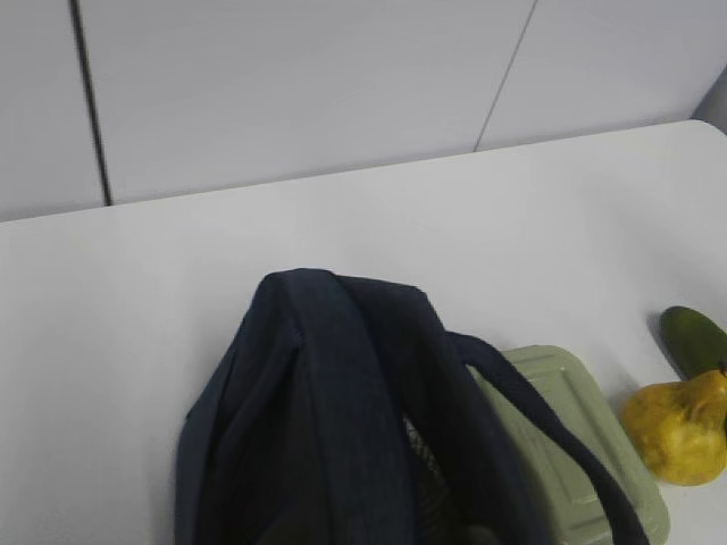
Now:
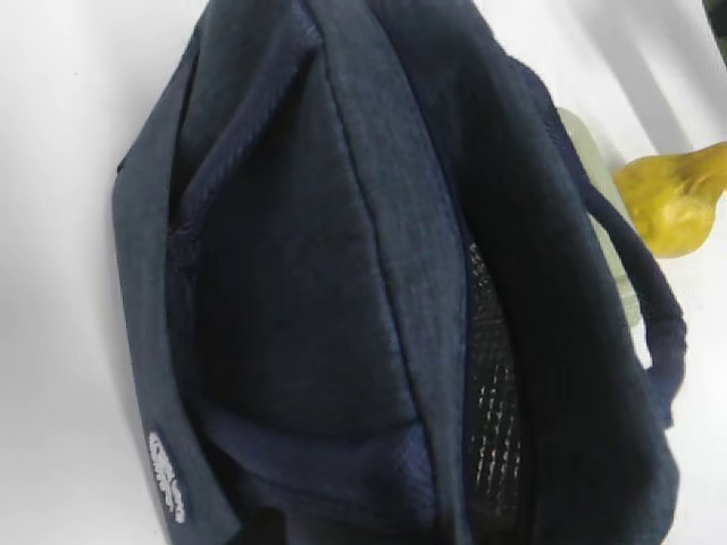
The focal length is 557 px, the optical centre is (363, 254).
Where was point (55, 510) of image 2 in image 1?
out of view
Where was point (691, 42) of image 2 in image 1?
[699, 274]
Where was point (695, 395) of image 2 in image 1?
out of view
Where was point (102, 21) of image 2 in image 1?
[191, 295]
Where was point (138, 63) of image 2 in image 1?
[213, 325]
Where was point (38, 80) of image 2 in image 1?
[139, 342]
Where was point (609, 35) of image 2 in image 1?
[614, 275]
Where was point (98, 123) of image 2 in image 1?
[178, 373]
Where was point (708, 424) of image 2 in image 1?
out of view
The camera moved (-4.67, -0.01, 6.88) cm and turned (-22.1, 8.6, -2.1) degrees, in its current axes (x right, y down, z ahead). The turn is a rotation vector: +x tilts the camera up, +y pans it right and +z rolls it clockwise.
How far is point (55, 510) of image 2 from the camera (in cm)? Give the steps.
In image 1: out of view, so can't triangulate
Estimated depth: about 26.6 cm
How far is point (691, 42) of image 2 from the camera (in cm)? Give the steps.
In image 1: (699, 274)
Lens distortion: small
With the camera's turn undone = (699, 274) rotated by (22.1, -8.6, 2.1) degrees = (611, 69)
Shift in x = 611 - 691 = -80 px
Pixels from centre = 611 - 363 = 248 px
Depth = (focal length * move right - pixels from centre * move ahead) / shift = (557 * (-4.67) - 248 * 6.88) / (-80) = (-2601.19 - 1706.24) / (-80) = -4307.43 / (-80) = 53.8 cm
